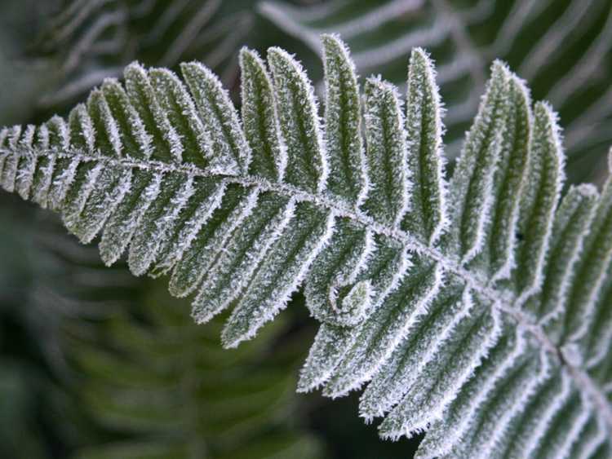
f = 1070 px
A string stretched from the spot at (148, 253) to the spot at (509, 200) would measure 6.2 cm.
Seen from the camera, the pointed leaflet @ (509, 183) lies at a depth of 18.2 cm.
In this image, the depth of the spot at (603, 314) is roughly 19.9 cm.
